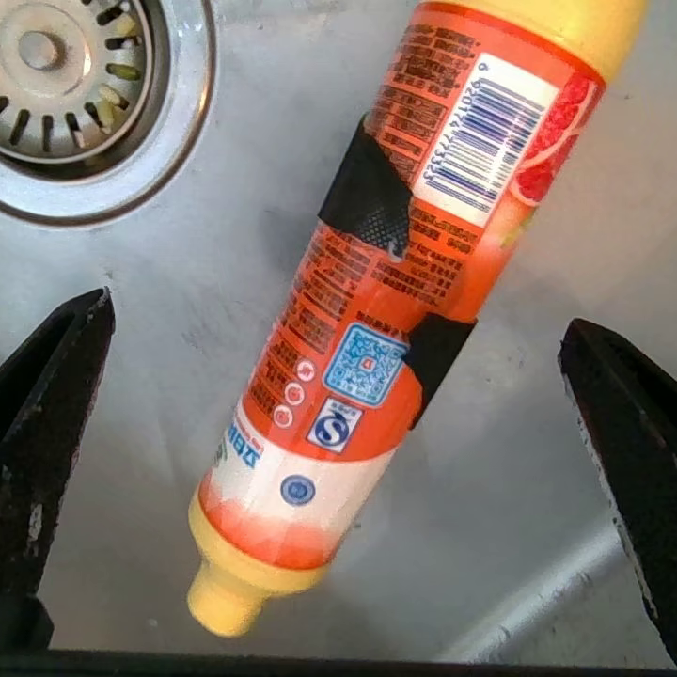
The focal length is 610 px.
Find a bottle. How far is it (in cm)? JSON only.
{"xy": [506, 64], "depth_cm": 13.8}
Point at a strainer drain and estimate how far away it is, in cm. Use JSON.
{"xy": [41, 62], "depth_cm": 20.9}
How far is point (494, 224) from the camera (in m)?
0.151
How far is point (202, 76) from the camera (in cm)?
19.9
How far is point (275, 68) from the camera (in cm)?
19.5
